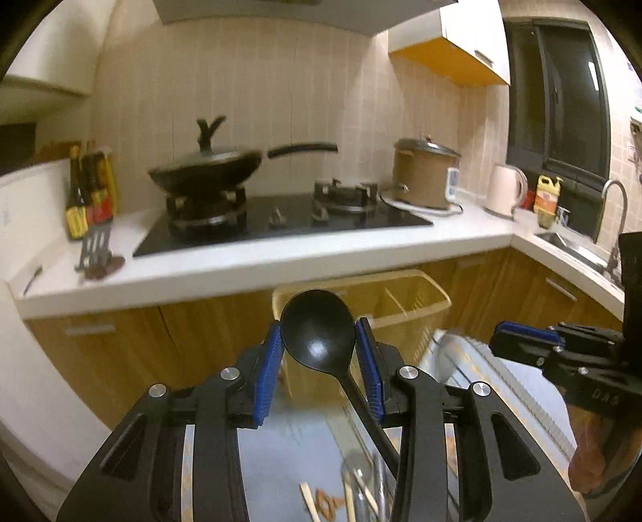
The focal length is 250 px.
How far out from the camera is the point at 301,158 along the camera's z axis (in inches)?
35.50

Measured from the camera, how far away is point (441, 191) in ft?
2.547

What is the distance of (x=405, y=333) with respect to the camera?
24.1 centimetres

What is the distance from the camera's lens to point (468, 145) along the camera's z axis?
3.517 ft

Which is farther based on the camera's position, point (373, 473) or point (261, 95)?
point (261, 95)

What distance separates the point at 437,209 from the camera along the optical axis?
0.817 m

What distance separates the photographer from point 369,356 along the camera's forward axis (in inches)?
3.56

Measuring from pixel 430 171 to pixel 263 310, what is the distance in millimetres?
709

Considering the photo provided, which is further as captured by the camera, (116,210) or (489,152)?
(489,152)

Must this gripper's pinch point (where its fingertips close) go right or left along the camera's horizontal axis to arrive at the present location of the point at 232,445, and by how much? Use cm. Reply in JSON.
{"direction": "left", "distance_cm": 2.3}

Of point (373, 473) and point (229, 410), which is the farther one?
point (373, 473)

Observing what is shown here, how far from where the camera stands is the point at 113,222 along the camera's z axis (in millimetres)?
592

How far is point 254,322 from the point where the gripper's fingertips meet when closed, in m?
0.345

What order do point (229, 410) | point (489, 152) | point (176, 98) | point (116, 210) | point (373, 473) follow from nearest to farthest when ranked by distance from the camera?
point (229, 410), point (373, 473), point (176, 98), point (116, 210), point (489, 152)

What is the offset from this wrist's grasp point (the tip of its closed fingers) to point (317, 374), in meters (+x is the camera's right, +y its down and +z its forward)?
(-0.003, 0.079, 0.113)

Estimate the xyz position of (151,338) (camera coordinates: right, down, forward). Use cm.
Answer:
(-32.3, 13.8, 37.7)

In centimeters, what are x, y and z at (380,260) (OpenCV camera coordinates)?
(11.8, -1.2, 47.8)

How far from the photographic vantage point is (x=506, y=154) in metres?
1.097

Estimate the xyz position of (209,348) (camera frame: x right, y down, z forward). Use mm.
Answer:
(-222, 164, 439)

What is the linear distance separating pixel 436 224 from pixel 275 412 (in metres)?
0.612

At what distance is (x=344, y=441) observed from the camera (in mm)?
238

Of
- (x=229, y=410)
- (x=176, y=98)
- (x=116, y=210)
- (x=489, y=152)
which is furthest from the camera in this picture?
(x=489, y=152)

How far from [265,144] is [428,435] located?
3.129 ft

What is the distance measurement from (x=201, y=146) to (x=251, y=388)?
63.4cm

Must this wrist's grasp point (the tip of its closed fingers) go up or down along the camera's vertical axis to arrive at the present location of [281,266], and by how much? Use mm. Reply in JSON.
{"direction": "up", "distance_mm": 35}

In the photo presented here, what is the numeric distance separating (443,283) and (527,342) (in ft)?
1.874

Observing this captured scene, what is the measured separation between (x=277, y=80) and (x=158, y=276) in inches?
32.08
